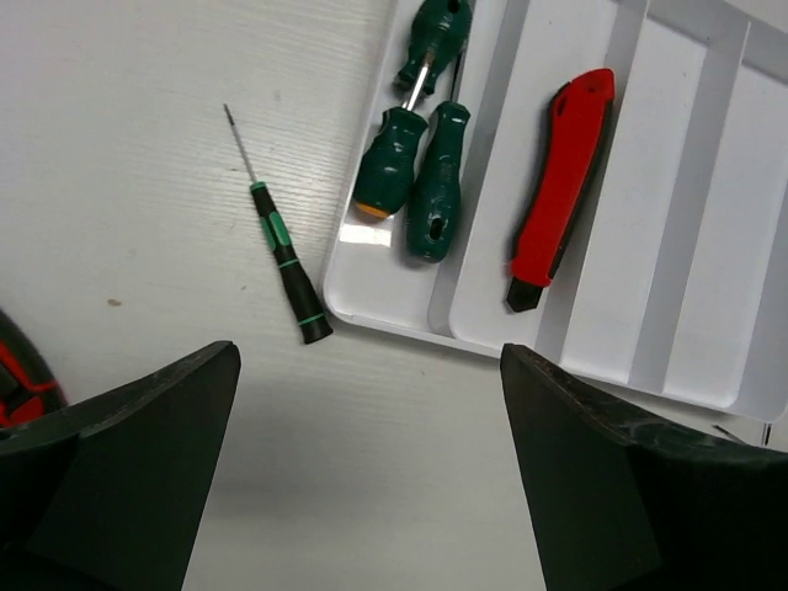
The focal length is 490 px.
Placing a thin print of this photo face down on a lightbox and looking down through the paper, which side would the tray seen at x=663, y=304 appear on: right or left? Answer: left
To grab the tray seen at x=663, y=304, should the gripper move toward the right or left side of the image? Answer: right
